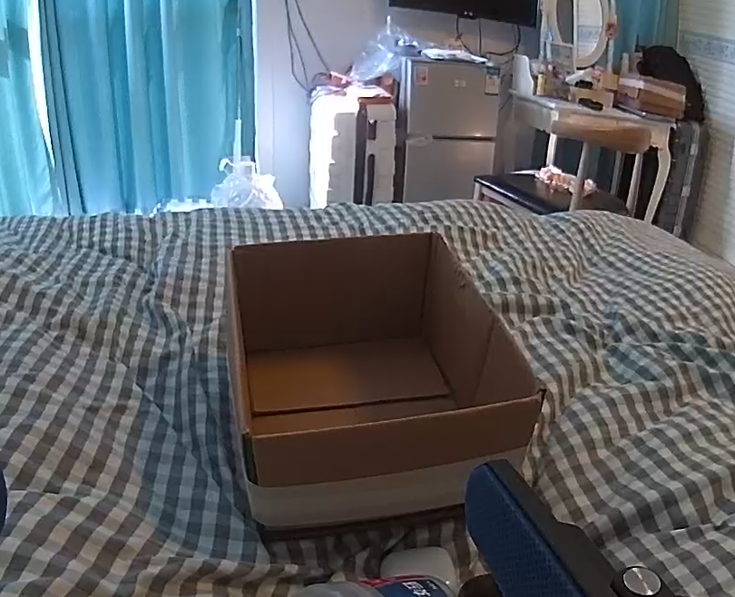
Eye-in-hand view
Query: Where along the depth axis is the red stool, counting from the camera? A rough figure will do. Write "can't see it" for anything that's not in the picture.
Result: can't see it
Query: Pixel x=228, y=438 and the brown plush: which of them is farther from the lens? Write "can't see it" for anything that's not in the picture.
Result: can't see it
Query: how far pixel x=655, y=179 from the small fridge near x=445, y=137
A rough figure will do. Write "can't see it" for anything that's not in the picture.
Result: Estimated: 4 feet.
